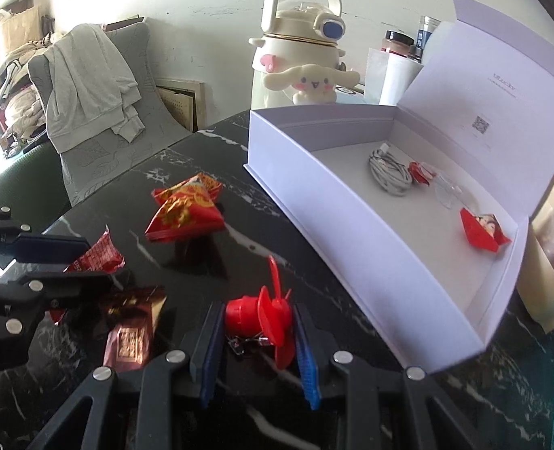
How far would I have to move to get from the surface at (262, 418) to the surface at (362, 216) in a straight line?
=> 4.5 inches.
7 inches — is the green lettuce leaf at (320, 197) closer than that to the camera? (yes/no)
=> Not in this picture.
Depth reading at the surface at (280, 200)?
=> 7.7 inches.
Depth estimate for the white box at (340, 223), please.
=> 5.6 inches.
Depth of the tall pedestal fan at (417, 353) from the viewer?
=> Not in the image.
